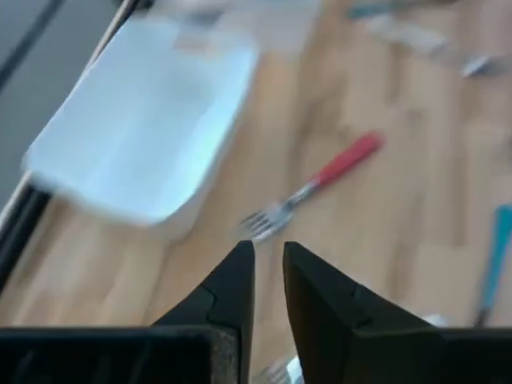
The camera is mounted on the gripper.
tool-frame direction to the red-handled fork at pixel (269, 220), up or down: down
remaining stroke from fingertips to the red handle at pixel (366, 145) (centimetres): 25.9
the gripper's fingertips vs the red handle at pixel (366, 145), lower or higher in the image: lower
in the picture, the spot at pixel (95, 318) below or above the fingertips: below
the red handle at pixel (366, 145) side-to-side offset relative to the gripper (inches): right: 4.8
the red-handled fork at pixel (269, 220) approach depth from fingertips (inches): 8.1
